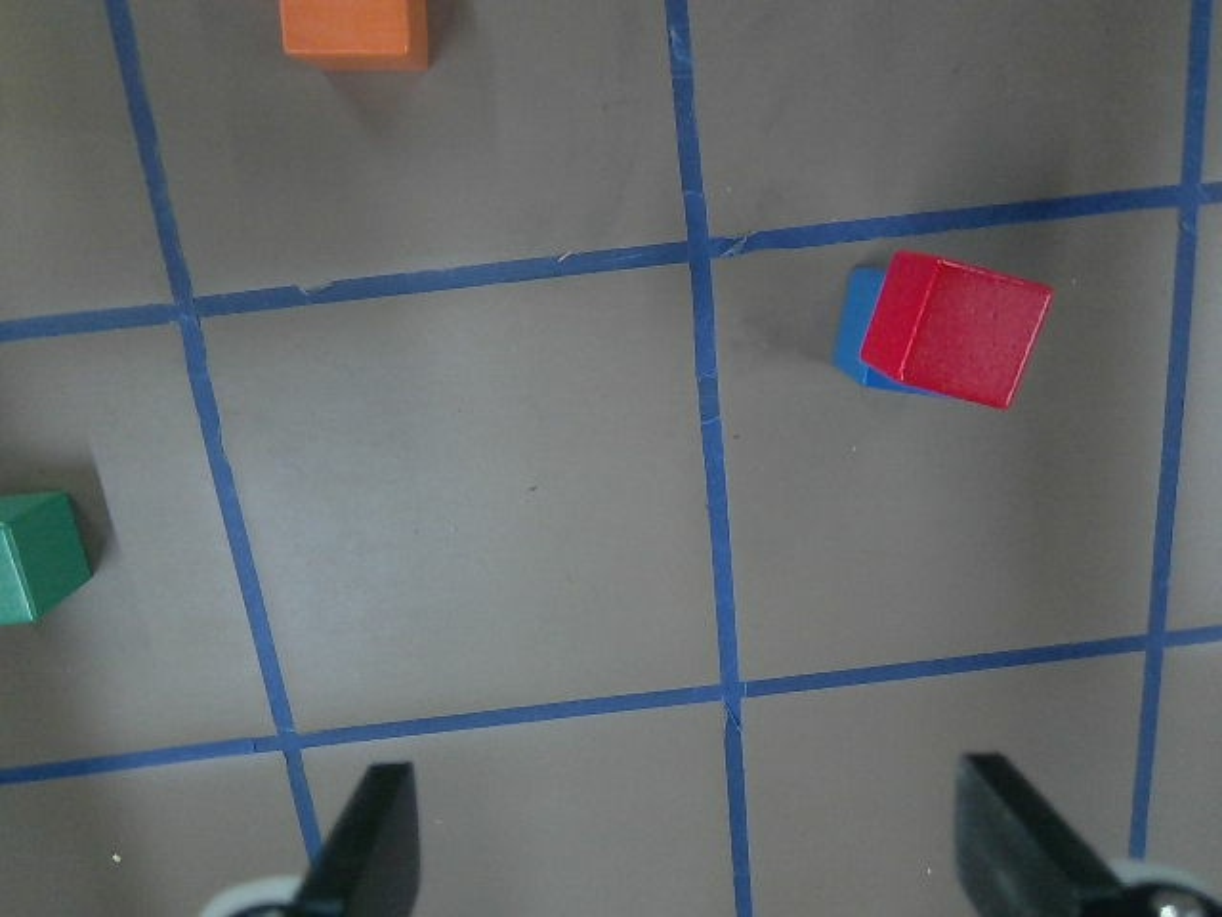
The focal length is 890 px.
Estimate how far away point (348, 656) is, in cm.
47.5
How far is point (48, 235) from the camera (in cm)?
40.9
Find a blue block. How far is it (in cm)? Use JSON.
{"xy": [867, 277], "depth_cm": 40.4}
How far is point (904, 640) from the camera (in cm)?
48.5
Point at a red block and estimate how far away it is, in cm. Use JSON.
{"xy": [951, 333], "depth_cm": 34.1}
